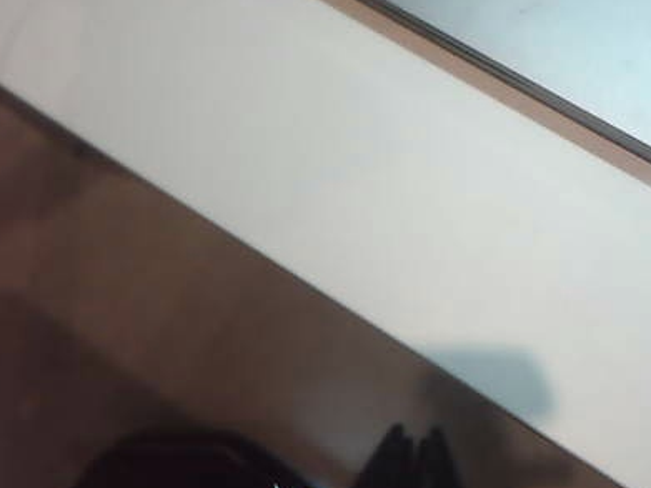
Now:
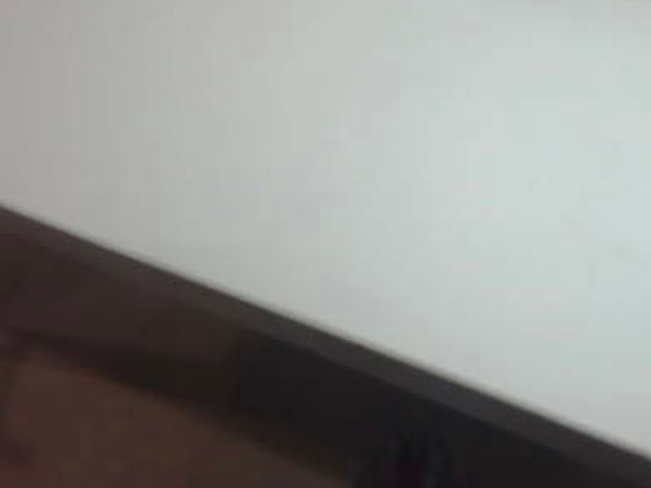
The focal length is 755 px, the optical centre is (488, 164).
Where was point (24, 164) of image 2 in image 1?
[278, 230]
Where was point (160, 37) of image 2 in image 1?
[355, 153]
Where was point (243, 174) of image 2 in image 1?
[403, 265]
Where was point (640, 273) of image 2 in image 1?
[605, 372]
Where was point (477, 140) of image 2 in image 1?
[534, 271]
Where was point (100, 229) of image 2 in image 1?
[324, 284]
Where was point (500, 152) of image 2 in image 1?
[545, 281]
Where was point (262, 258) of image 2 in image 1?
[411, 321]
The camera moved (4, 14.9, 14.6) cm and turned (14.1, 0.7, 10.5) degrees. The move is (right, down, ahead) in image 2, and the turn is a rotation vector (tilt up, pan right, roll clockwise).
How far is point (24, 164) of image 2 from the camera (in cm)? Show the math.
Match in image 1: (278, 230)
Lens distortion: small
With the camera's turn undone = (278, 230) rotated by (-14.1, -0.7, -10.5) degrees = (289, 467)
Disparity in y = 467 - 164 = 303 px
Pixels from centre = 467 - 164 = 303 px
Depth = (focal length * move down - pixels from centre * move ahead) / disparity = (755 * 14.9 - 303 * 14.6) / 303 = (11249.5 - 4423.8) / 303 = 6825.7 / 303 = 22.5 cm
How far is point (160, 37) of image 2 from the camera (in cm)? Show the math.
Match in image 1: (355, 153)
Lens distortion: small
With the camera's turn undone = (355, 153) rotated by (-14.1, -0.7, -10.5) degrees = (359, 368)
Disparity in y = 368 - 37 = 331 px
Pixels from centre = 368 - 164 = 204 px
Depth = (focal length * move down - pixels from centre * move ahead) / disparity = (755 * 14.9 - 204 * 14.6) / 331 = (11249.5 - 2978.4) / 331 = 8271.1 / 331 = 25.0 cm
